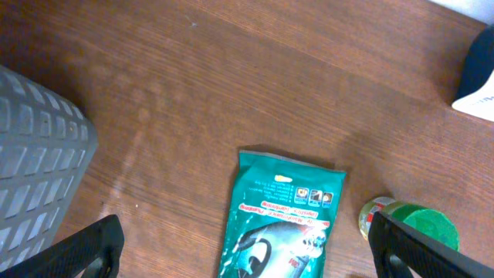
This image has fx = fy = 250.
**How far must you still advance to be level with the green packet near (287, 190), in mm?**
181 millimeters

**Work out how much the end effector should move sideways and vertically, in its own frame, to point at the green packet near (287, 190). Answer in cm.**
right by 5.0 centimeters / down by 12.2 centimeters

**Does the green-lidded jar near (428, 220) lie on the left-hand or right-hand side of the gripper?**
right

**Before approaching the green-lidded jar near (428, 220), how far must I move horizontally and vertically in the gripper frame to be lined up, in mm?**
right by 187 millimeters / down by 116 millimeters

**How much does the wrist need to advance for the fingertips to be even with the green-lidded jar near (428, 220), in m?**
0.123 meters

